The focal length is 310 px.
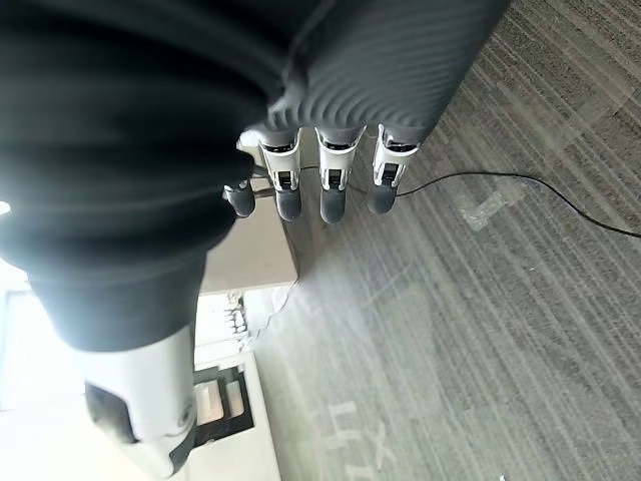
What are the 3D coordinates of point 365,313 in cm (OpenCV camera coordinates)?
(23.1, 21.9, 123.1)

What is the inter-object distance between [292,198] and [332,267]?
126.0cm

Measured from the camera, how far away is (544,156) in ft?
2.10

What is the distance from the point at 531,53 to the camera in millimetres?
637

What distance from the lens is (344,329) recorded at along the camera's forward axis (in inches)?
54.23

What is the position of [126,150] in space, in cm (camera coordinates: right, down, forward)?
(-2.8, -1.7, 5.0)

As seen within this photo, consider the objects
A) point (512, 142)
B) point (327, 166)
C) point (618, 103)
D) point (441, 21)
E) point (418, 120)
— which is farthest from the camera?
point (512, 142)

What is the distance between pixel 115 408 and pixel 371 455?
1.46 metres

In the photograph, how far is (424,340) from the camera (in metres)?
0.97

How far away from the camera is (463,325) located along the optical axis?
0.84 meters

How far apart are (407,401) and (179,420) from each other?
1.13m

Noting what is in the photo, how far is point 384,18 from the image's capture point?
0.06 meters

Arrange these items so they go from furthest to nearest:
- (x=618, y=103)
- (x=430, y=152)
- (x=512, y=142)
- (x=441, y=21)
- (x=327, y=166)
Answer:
(x=430, y=152)
(x=512, y=142)
(x=618, y=103)
(x=327, y=166)
(x=441, y=21)

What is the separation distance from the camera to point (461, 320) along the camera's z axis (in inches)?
33.40

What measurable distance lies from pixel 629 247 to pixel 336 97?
71.7cm

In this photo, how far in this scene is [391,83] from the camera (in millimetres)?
78

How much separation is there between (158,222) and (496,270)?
843 millimetres

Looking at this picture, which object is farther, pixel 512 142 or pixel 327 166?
pixel 512 142

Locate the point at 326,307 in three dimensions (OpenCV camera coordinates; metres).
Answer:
(0.096, 0.239, 1.507)

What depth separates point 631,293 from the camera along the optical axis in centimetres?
54.3

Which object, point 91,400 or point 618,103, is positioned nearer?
point 91,400

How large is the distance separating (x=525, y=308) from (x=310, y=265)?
3.325 feet

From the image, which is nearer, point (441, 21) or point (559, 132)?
point (441, 21)
